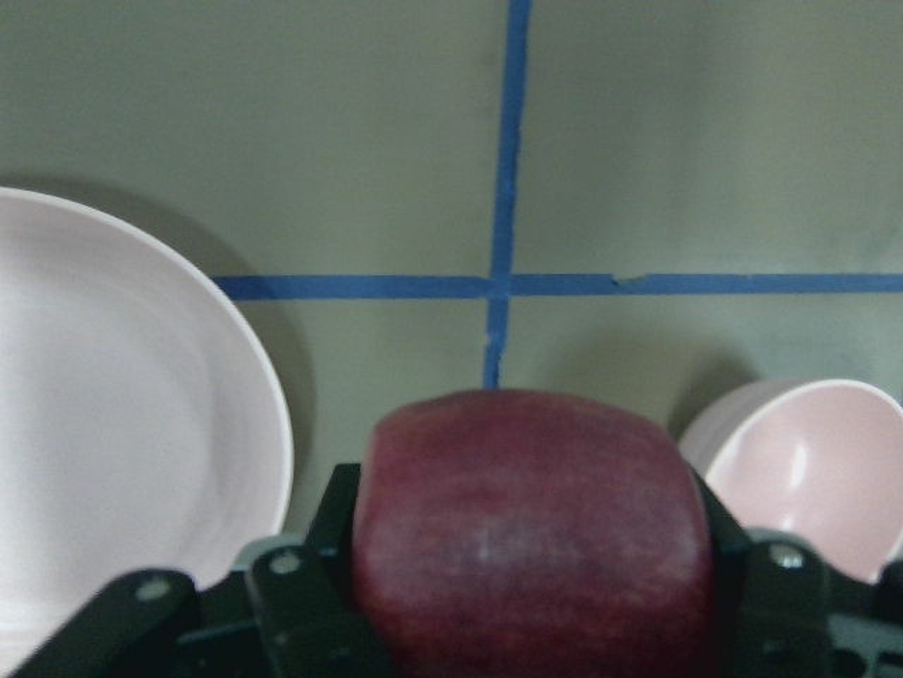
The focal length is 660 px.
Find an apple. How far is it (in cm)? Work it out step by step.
Position in the image: (531, 540)
Endpoints: (353, 533), (707, 533)
Apparent size = 707 - 353 = 354 px
Physical size ≈ 6.3 cm
Depth = focal length × physical size / apparent size = 660 × 6.3 / 354 = 11.7 cm
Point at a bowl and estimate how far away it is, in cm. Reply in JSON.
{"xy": [800, 458], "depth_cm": 34.1}
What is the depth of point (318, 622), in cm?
8.6
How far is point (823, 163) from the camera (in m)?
0.32
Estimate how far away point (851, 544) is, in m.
0.33
